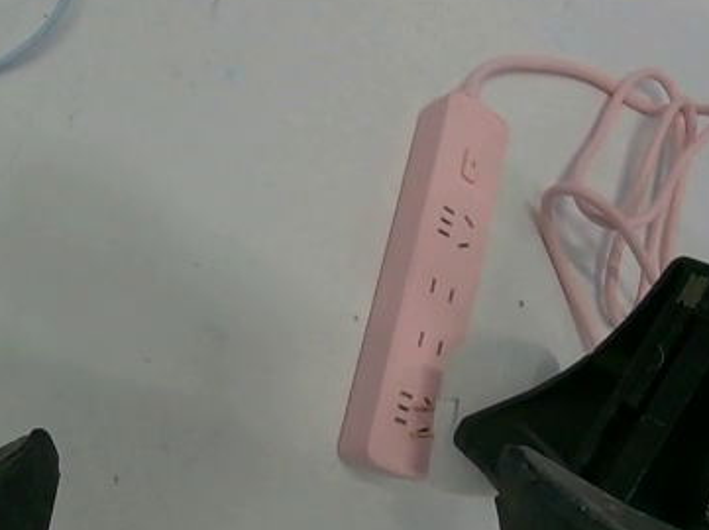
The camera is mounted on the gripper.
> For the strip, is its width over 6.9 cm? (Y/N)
N
